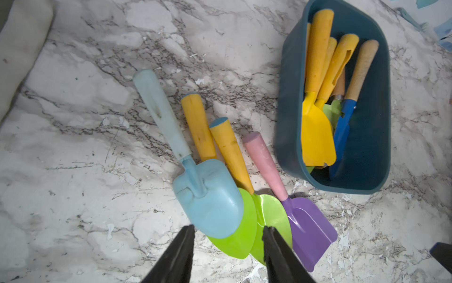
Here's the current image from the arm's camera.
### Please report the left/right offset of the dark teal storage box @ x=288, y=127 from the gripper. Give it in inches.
About 3 inches to the right.

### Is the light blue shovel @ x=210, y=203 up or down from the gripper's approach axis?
Shift down.

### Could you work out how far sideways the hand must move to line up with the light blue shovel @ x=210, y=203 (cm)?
Close to 2 centimetres to the left.

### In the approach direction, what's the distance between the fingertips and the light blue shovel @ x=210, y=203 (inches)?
3 inches in the pointing direction.

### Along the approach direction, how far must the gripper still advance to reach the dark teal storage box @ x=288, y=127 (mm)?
The dark teal storage box @ x=288, y=127: 128 millimetres.

